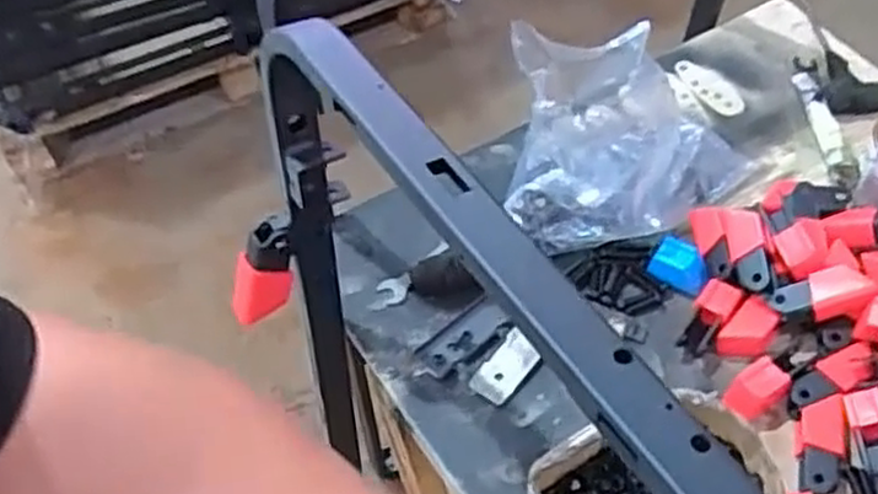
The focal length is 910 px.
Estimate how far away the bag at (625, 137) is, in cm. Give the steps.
Edges: (516, 165), (747, 165)
Actual span: about 21.2 cm
Span in pixels = 747 - 516 = 231 px
Distance = focal length * actual span / span in pixels = 910 * 21.2 / 231 = 83.5 cm
